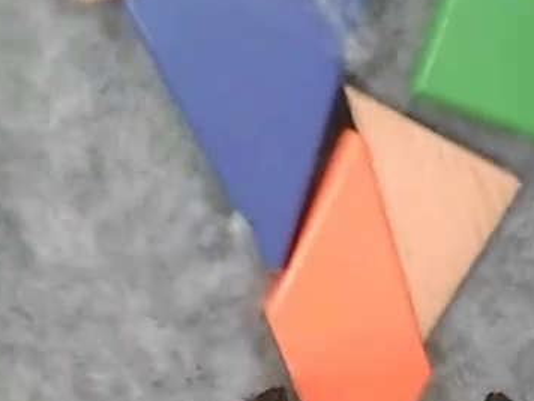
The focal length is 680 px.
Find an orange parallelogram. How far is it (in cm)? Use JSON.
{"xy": [347, 341], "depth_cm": 13.2}
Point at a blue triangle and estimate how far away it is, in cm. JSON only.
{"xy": [245, 93], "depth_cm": 11.3}
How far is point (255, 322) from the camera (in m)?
0.135
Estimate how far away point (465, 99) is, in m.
0.118
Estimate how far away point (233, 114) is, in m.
0.114
